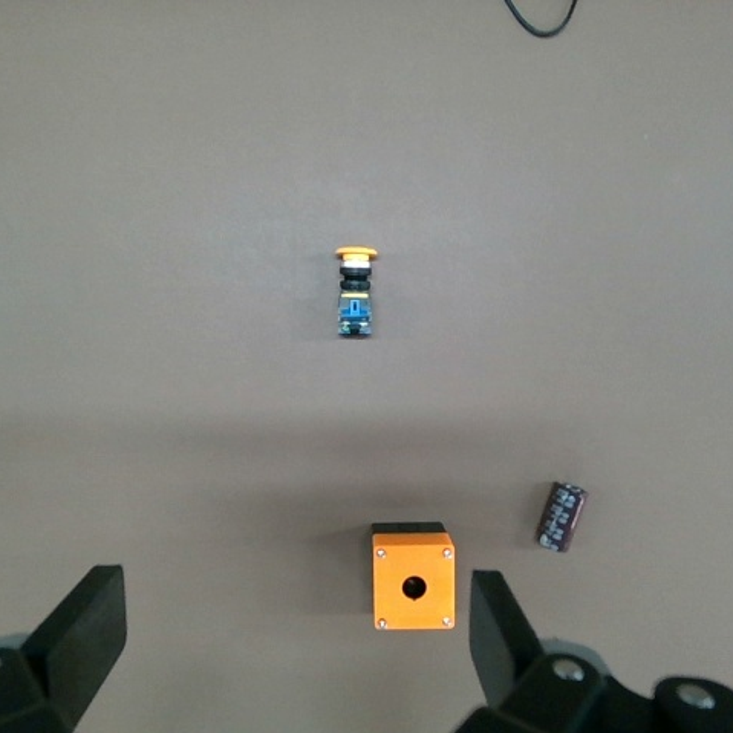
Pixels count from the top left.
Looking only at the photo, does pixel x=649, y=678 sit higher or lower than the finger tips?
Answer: lower
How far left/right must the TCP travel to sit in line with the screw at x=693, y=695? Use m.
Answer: 0.067 right
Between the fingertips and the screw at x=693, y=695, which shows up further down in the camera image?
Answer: the screw at x=693, y=695
